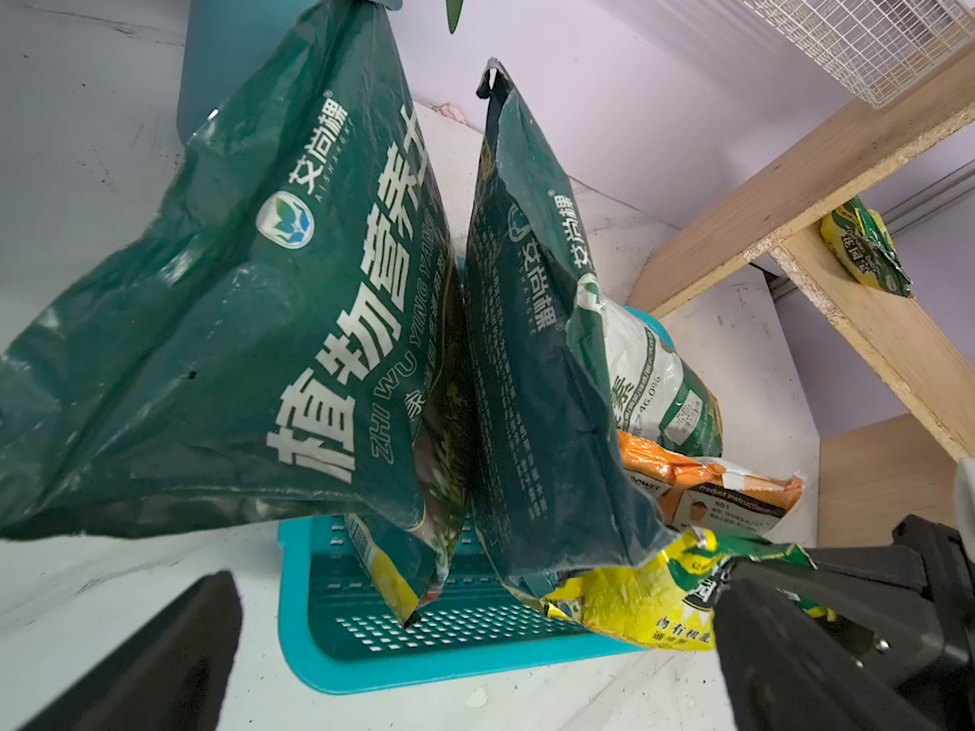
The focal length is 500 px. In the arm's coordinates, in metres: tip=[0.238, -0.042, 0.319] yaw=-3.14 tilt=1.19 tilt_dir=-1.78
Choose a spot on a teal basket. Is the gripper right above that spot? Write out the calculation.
Teal basket: at (346, 645)
Spot straight below the gripper: (299, 688)
Offset right in the picture ≈ 0.022 m
Offset up in the picture ≈ 0.019 m
Picture right, in the arm's axes = (cos(yaw), sin(yaw)) = (cos(-3.14), sin(-3.14)) = (-1.000, -0.002)
Picture up, in the arm's axes = (-sin(yaw), cos(yaw)) = (0.002, -1.000)
Move = offset right × picture right + offset up × picture up = 0.022 × (-1.000, -0.002) + 0.019 × (0.002, -1.000) = (-0.022, -0.019) m
Goal = tip + move = (0.238, -0.042) + (-0.022, -0.019) = (0.216, -0.061) m
Length of the move = √((-0.022)² + (-0.019)²) = 0.029 m
Lined up (within 0.02 m)? 0.029 ≥ 0.02, so no
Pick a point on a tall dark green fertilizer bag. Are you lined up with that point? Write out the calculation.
Tall dark green fertilizer bag: at (242, 379)
Spot straight below the gripper: (299, 688)
Offset right in the picture ≈ -0.056 m
Offset up in the picture ≈ 0.055 m
Picture right, in the arm's axes = (cos(yaw), sin(yaw)) = (cos(-3.14), sin(-3.14)) = (-1.000, -0.002)
Picture up, in the arm's axes = (-sin(yaw), cos(yaw)) = (0.002, -1.000)
Move = offset right × picture right + offset up × picture up = -0.056 × (-1.000, -0.002) + 0.055 × (0.002, -1.000) = (0.056, -0.055) m
Goal = tip + move = (0.238, -0.042) + (0.056, -0.055) = (0.294, -0.097) m
Length of the move = √(0.056² + (-0.055)²) = 0.078 m
Lined up (within 0.02 m)? 0.078 ≥ 0.02, so no
